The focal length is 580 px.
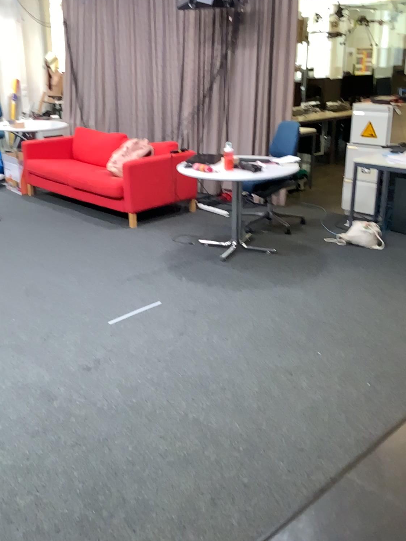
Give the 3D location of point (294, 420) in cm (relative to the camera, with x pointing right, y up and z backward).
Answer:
(42, -68, -267)

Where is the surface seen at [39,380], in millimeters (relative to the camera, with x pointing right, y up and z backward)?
(-839, -560, -2989)

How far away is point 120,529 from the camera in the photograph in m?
2.07

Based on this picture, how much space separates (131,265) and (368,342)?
197 cm

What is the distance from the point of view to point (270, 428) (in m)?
2.62

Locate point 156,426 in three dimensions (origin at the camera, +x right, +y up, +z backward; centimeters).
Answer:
(-21, -70, -263)

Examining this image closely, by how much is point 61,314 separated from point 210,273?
121cm

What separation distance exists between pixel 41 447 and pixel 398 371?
5.95ft

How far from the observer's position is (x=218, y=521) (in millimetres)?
2110

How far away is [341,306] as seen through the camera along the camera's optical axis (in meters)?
3.86

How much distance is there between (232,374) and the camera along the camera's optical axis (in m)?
3.05

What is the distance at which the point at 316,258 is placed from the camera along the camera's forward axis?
478cm

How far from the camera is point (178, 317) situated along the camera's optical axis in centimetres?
369

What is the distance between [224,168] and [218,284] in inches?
39.2

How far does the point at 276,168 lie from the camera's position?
4.64m

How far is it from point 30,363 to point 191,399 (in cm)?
93

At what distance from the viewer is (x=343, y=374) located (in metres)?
3.04
